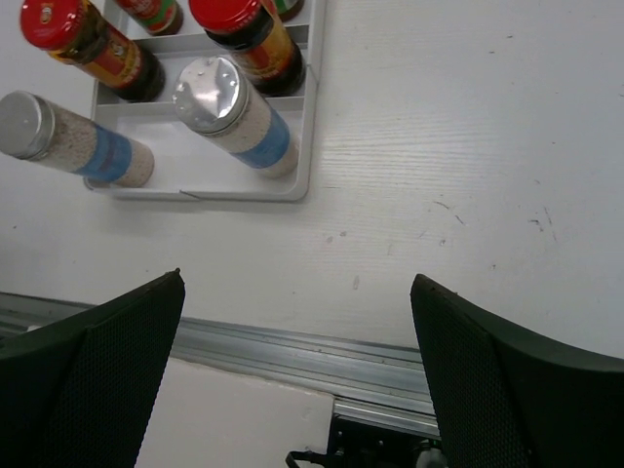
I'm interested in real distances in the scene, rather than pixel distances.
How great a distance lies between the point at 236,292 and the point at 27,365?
0.360 m

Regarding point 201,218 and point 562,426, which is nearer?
point 562,426

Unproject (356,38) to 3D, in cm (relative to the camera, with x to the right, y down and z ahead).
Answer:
(4.8, -22.1, 41.7)

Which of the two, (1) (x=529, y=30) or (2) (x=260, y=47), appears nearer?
(2) (x=260, y=47)

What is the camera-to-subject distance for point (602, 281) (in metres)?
0.334

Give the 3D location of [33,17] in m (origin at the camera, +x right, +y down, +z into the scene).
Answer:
(-0.257, -0.205, 0.349)

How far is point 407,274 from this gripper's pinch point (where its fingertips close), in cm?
25.1

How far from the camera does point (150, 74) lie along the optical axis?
0.448m

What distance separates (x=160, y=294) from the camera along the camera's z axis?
128 mm

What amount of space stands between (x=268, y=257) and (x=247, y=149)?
0.133 m

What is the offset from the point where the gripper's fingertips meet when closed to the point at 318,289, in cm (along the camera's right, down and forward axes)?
(1.3, 3.5, 25.2)

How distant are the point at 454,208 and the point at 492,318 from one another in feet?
0.962

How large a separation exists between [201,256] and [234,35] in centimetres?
23.7

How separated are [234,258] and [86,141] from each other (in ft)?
0.616

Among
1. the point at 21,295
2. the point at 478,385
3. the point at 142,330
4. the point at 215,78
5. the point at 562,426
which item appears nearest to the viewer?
the point at 562,426

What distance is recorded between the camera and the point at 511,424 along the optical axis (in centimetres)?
7.5

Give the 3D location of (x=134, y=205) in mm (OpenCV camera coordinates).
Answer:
(-222, -43, 473)

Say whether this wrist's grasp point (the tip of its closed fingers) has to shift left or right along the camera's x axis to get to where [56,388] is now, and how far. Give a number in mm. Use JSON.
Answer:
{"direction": "left", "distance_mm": 46}

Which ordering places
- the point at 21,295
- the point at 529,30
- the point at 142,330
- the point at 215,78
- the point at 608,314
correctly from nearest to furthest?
the point at 142,330 < the point at 215,78 < the point at 608,314 < the point at 529,30 < the point at 21,295

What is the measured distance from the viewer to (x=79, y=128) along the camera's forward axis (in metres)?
0.364

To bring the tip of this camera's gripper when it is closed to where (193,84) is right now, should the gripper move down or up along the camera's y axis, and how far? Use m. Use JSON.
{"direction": "up", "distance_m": 0.132}

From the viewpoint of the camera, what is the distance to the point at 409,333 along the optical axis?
373mm

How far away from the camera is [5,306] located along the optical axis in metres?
0.518

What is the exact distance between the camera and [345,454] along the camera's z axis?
374 millimetres

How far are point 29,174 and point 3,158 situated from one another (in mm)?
58

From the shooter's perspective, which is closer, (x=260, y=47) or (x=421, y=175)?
(x=260, y=47)

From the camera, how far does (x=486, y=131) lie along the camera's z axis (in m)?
0.372
